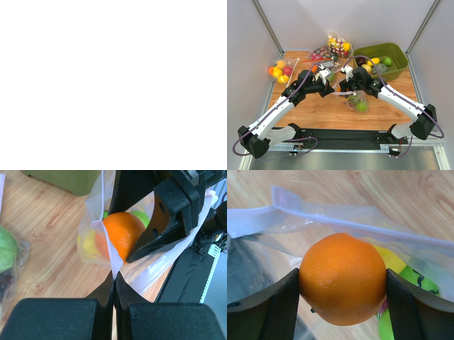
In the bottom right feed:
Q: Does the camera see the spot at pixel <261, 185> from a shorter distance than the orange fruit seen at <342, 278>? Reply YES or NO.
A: NO.
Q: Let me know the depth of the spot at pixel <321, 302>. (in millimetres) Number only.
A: 120
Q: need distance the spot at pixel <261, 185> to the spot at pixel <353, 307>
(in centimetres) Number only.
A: 37.2
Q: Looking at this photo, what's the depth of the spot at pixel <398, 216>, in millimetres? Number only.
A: 316
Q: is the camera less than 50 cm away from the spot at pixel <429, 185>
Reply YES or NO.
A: YES.
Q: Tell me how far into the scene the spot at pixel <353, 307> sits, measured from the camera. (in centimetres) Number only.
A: 11.9
